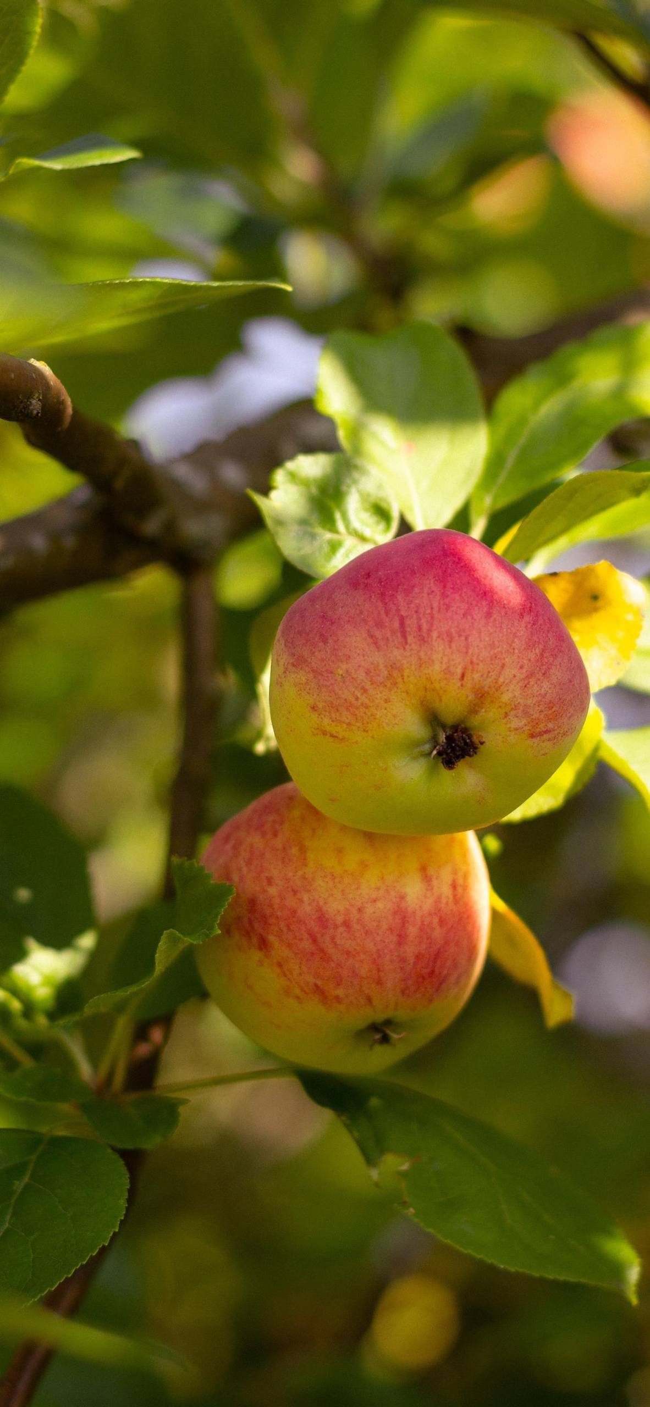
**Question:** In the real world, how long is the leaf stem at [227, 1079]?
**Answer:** 31 millimetres

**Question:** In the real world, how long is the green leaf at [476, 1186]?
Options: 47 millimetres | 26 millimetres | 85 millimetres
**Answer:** 85 millimetres

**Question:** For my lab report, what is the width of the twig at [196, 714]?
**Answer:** 8 millimetres

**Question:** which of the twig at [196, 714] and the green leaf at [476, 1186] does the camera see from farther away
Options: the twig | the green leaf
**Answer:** the twig

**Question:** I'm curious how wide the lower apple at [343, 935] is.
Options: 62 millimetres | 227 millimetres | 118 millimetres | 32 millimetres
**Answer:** 62 millimetres

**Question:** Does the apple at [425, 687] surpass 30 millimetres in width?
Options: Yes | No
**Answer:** Yes

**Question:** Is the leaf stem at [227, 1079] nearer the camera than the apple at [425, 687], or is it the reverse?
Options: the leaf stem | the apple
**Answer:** the apple

